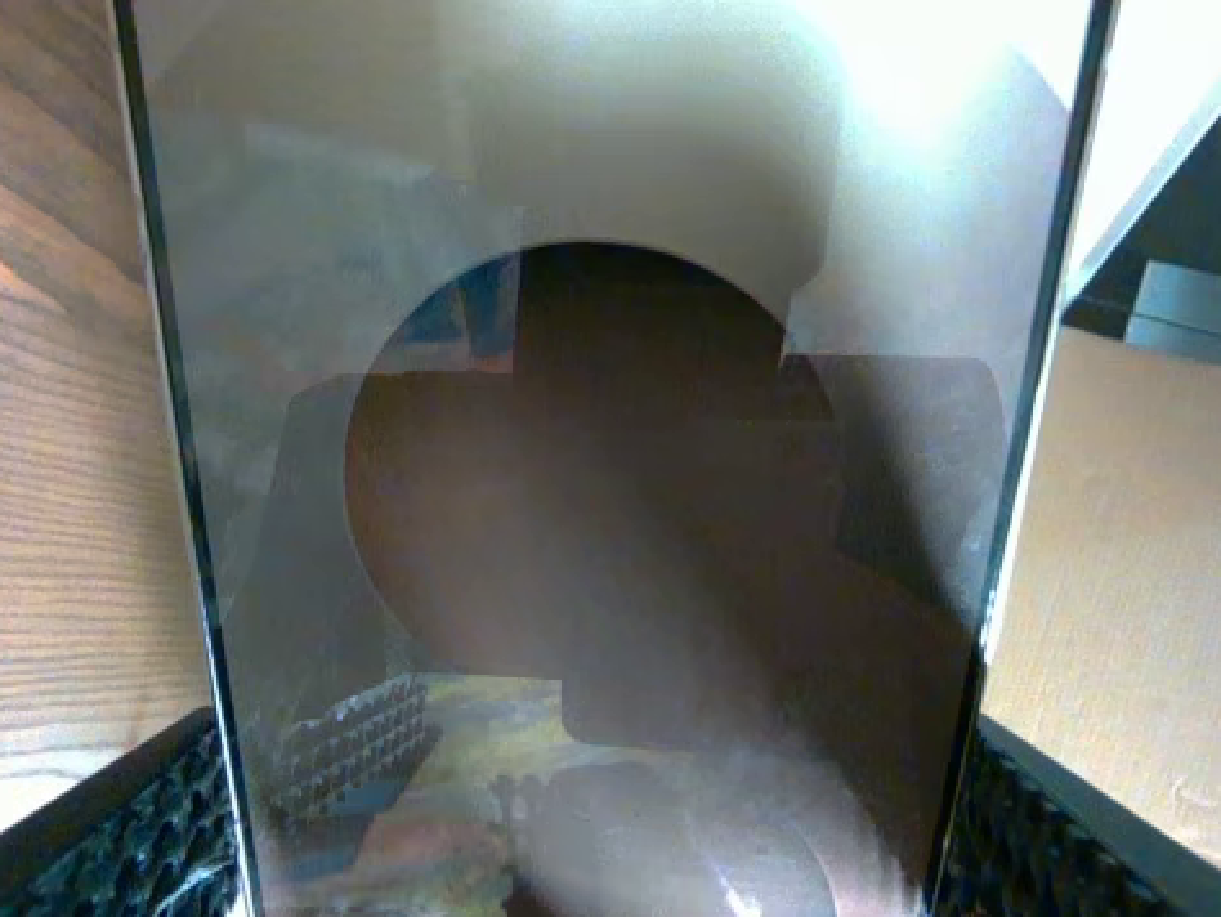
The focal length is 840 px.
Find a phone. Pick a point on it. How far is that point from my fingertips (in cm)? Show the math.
Where the fingertips would meet: pixel (587, 761), depth ≈ 9.5 cm
Phone: pixel (604, 258), depth ≈ 7.3 cm
Ahead = object depth − fingertip depth = 7.3 − 9.5 = -2.2 cm
Right of the fingertips ≈ 0.2 cm
Down from the fingertips ≈ -5.2 cm
Total distance = √(ahead² + right² + down²) = √((-2.2)² + 0.2² + (-5.2)²) = 5.6 cm
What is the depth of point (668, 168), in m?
0.070
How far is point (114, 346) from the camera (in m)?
0.294
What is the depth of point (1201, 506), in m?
0.710
